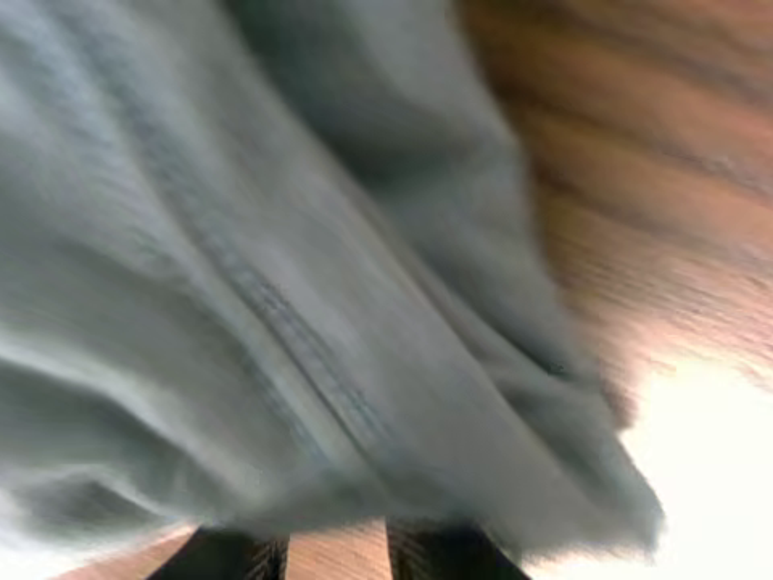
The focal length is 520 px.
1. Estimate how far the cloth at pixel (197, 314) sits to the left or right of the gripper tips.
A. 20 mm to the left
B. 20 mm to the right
A. 20 mm to the left
